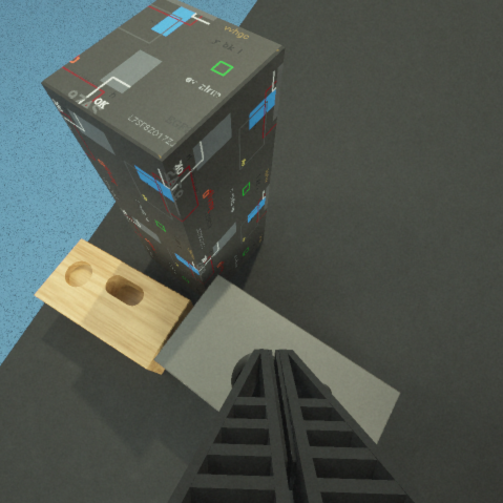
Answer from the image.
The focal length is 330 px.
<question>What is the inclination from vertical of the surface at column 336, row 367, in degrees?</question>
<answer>90 degrees</answer>
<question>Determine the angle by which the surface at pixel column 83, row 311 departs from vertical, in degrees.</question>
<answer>90 degrees</answer>
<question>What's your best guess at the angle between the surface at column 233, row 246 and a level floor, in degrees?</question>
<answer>90 degrees</answer>
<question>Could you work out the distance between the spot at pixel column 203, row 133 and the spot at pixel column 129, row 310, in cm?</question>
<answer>12 centimetres</answer>
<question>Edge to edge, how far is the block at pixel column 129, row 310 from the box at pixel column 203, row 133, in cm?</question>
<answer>1 centimetre</answer>
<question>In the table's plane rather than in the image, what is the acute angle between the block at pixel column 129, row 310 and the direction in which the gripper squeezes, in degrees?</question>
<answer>29 degrees</answer>
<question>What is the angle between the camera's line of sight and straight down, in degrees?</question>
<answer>25 degrees</answer>
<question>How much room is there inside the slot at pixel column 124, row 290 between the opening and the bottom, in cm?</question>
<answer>2 centimetres</answer>
